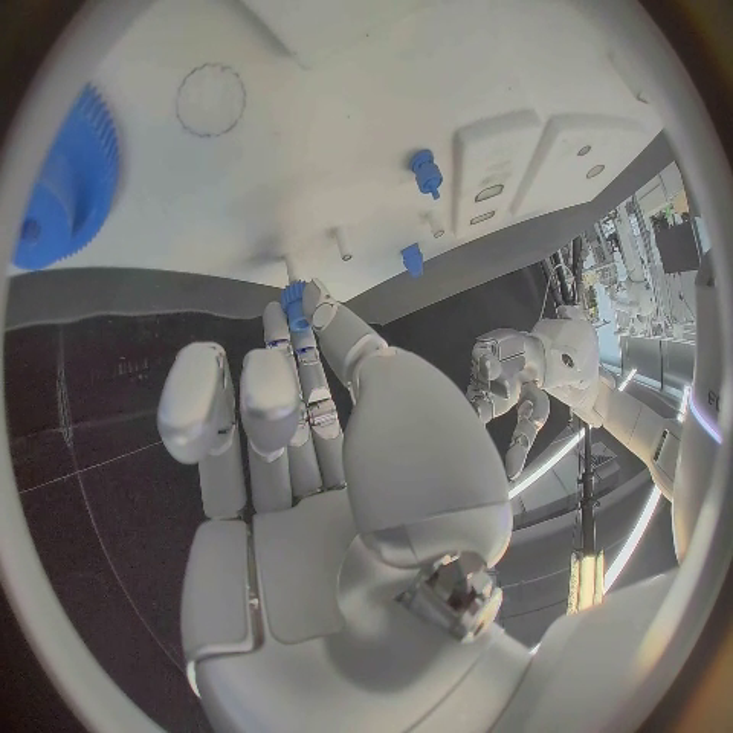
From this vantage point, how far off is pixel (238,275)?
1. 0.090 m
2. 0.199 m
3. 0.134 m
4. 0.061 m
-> 3.
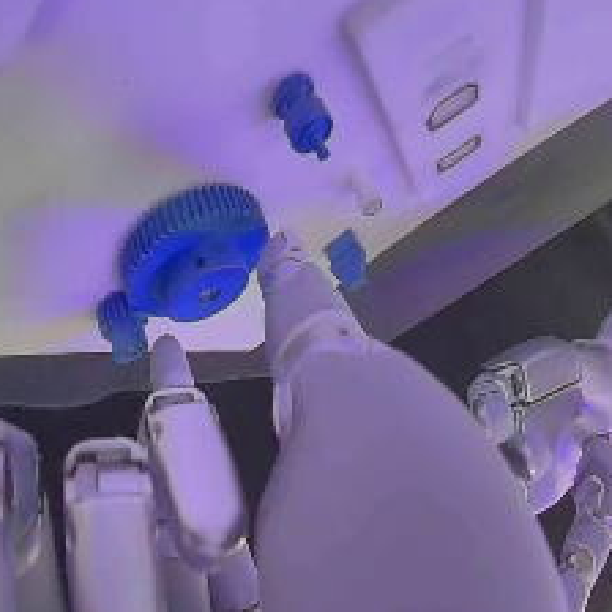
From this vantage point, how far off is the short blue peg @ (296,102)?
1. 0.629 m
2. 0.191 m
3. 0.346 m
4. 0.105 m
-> 4.
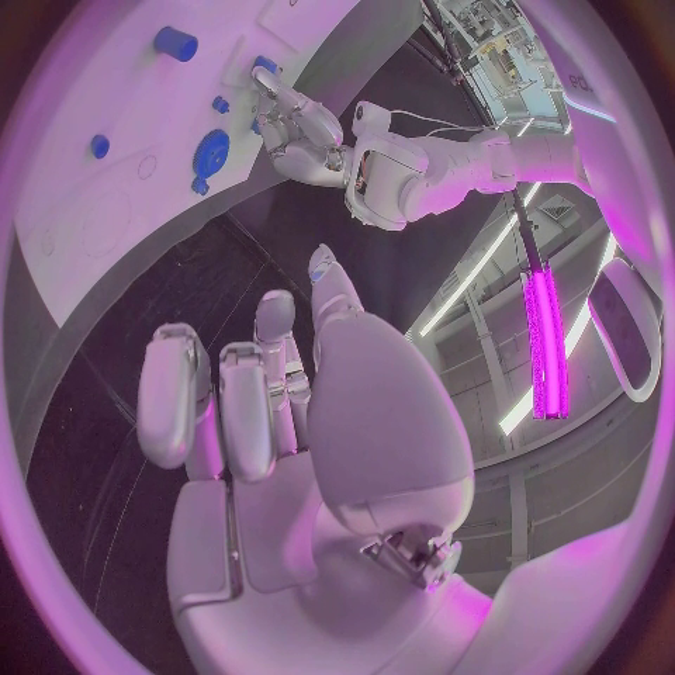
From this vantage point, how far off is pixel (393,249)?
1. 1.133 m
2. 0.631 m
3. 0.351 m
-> 1.
